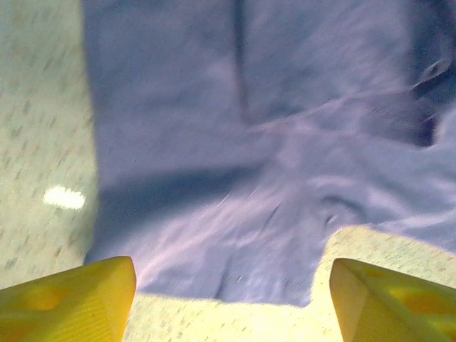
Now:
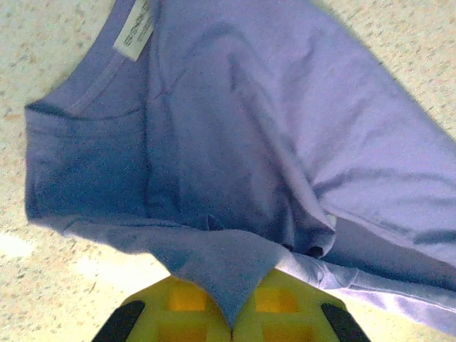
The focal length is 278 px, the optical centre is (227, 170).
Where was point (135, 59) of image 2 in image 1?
out of view
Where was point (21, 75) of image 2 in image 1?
out of view
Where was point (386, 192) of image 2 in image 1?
out of view
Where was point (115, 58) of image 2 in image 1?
out of view
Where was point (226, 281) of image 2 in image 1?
on the gripper
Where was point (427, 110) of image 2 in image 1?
out of view
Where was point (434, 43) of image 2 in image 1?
out of view
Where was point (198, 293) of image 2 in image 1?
on the gripper
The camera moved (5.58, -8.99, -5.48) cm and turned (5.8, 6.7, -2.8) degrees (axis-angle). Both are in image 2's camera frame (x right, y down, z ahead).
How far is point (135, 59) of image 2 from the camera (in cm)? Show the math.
Same point in image 1: out of view, so can't triangulate
Depth ≈ 18.3 cm
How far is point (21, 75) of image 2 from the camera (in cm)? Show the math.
Same point in image 1: out of view, so can't triangulate
Depth ≈ 16.5 cm
